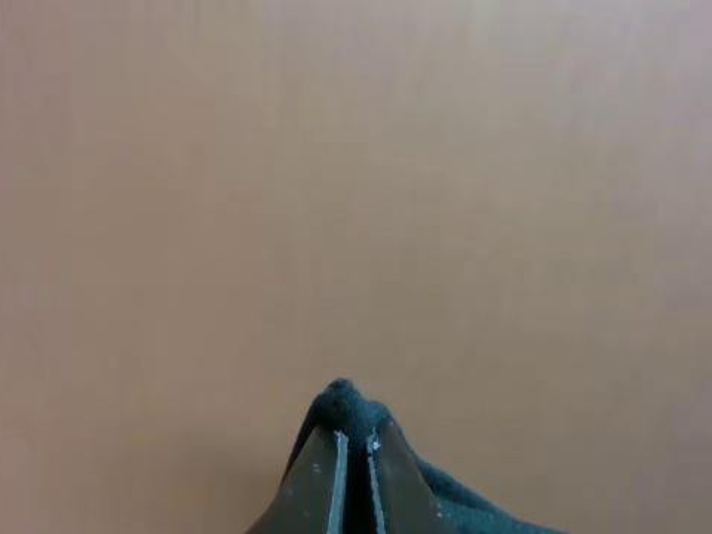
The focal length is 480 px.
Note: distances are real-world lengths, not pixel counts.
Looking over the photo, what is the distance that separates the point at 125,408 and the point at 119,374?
25 mm

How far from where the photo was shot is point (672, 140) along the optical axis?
0.742 ft

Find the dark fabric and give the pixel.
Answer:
[340, 395]

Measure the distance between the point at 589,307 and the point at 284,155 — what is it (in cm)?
18.1

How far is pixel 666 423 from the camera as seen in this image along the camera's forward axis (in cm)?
28.5

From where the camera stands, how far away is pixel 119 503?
1.089 feet

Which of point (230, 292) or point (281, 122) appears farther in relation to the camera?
point (230, 292)

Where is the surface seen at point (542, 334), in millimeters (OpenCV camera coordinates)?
(103, 37, 266)

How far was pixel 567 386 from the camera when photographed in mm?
278

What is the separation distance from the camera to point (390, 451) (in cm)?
7.5

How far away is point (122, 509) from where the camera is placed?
334 millimetres

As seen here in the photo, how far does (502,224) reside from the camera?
24.5 centimetres

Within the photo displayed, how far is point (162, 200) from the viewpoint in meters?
0.25

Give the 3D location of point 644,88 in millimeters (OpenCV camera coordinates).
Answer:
(132, -82, 218)

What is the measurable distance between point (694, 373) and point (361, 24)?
0.26m

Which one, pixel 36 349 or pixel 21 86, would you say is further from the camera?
pixel 36 349

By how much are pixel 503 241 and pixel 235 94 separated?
0.494ft

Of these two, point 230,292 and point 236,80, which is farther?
point 230,292
